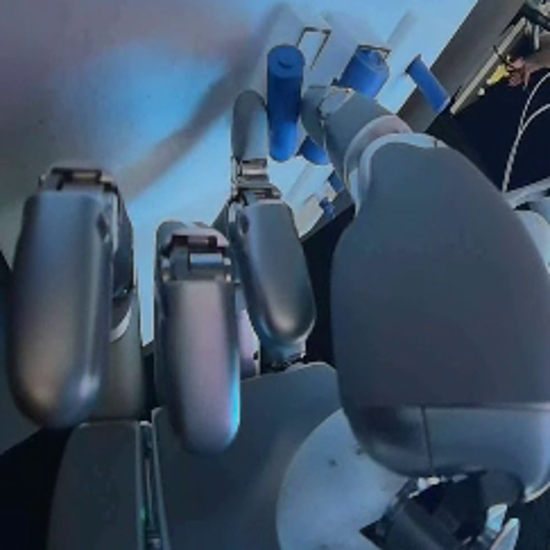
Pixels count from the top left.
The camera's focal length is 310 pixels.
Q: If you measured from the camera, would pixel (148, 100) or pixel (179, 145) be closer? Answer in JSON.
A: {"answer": "pixel (148, 100)"}
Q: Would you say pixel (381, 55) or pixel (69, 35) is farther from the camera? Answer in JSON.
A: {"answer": "pixel (381, 55)"}
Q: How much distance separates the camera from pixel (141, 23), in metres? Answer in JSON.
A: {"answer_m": 0.070}
